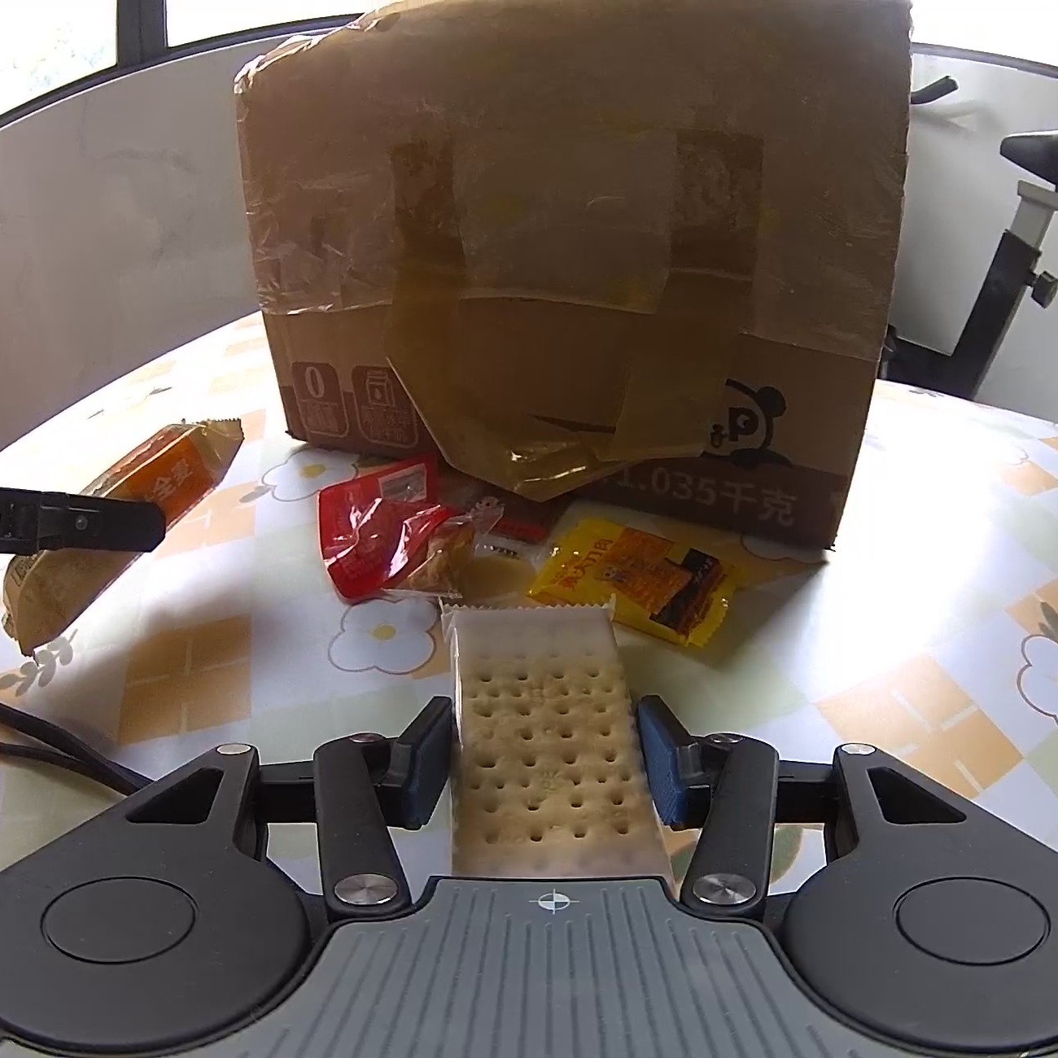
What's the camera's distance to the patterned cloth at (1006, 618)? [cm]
19.4 centimetres
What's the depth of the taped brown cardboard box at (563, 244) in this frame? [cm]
18.1 centimetres
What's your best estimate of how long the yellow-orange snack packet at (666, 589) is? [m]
0.063 metres
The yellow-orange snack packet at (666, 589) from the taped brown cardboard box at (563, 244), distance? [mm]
119 millimetres
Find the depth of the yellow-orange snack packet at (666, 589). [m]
0.192 metres
